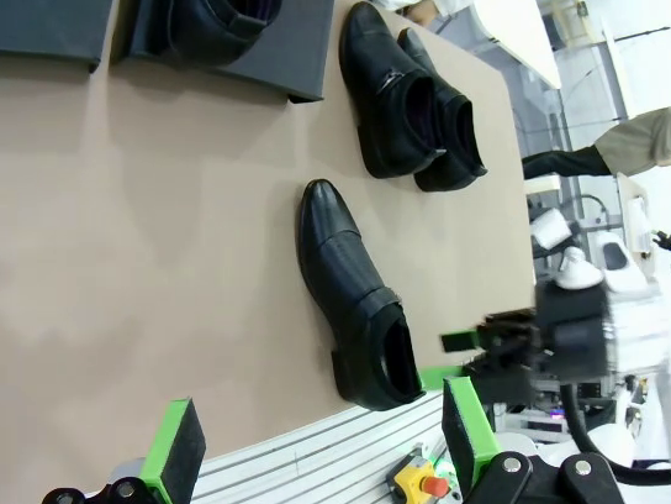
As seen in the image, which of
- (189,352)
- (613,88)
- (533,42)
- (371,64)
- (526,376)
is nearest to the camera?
(526,376)

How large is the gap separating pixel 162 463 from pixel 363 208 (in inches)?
19.79

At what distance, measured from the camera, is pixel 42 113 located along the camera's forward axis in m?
0.322

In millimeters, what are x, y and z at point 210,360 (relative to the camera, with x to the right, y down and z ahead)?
(-123, 105, 420)

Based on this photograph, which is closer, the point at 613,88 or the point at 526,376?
the point at 526,376

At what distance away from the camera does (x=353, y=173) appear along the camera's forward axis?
1.904 feet

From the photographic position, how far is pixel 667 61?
285.7cm

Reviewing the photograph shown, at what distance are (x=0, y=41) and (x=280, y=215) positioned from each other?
0.337 meters

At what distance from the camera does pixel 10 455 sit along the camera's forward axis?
27.5 cm

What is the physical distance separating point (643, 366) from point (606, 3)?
175.63 inches

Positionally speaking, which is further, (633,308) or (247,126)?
(247,126)

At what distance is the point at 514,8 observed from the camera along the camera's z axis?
3.832 feet

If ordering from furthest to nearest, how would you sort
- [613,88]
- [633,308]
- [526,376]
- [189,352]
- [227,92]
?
[613,88], [227,92], [189,352], [526,376], [633,308]

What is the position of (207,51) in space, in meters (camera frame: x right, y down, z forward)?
(-0.095, -0.153, 0.307)

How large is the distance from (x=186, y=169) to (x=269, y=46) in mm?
147

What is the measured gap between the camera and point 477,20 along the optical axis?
0.971 meters

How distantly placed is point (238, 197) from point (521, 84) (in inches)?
145.66

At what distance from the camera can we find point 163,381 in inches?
15.08

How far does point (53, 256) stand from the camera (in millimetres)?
326

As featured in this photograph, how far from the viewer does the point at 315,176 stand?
0.536m

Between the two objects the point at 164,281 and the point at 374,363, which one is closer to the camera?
the point at 164,281

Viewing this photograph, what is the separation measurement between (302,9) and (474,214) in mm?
495

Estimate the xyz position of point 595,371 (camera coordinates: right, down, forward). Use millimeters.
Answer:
(225, 99, 333)
